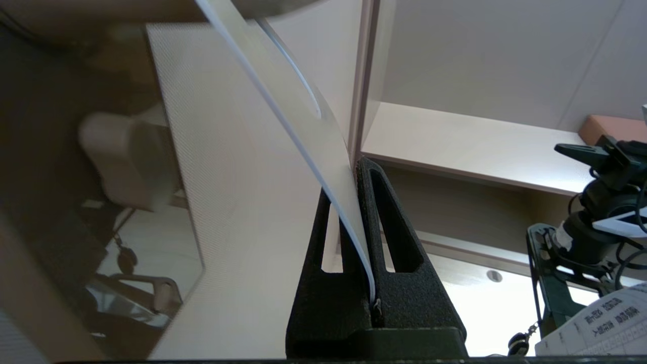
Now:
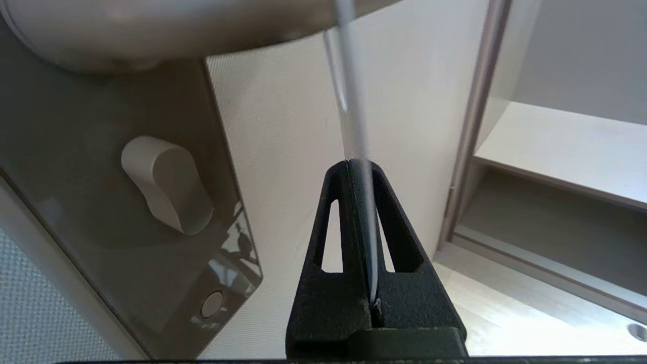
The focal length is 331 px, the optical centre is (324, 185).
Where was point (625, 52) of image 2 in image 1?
[456, 60]
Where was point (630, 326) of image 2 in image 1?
[488, 273]
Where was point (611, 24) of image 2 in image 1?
[444, 38]
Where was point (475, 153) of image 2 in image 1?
[361, 149]
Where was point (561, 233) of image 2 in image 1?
[433, 209]
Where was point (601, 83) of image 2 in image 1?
[443, 85]
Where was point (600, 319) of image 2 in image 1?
[469, 273]
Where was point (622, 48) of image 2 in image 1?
[454, 58]
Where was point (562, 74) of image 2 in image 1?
[416, 77]
